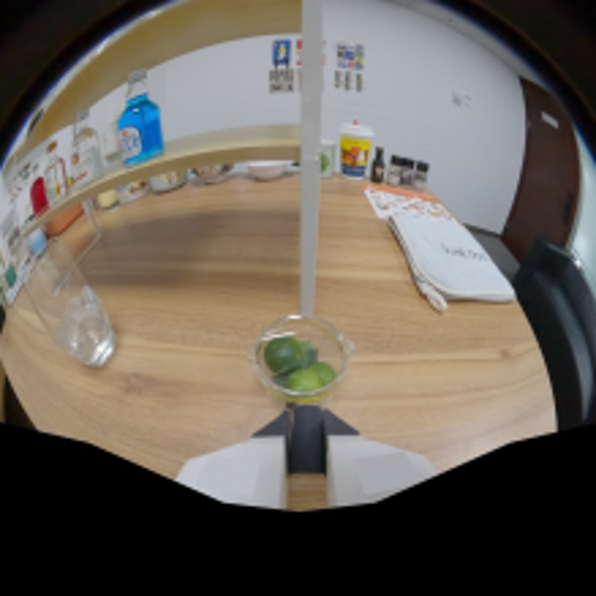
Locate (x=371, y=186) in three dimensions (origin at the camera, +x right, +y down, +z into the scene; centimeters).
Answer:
(17.8, -27.1, 51.3)

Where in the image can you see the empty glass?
[74,317]

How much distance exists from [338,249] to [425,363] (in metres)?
0.188

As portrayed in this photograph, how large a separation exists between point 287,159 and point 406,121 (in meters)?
2.010

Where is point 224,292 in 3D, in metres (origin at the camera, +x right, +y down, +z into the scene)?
(-0.082, -0.006, 0.258)

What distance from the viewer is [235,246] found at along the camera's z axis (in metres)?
0.322

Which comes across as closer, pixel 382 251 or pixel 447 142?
pixel 382 251

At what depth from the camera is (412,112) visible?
4.183 ft

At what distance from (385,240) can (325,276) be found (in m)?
0.131

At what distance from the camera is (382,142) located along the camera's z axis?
1526 millimetres

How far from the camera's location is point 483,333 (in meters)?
0.214

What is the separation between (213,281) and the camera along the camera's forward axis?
271 mm

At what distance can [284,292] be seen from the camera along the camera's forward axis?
0.846 ft

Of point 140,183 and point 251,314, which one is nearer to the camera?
point 251,314

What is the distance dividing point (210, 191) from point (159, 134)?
1.262ft

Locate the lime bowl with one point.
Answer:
(303,360)

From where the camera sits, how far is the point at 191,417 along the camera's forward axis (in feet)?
0.525

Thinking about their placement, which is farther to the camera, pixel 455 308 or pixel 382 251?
pixel 382 251

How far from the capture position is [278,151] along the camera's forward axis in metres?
0.123
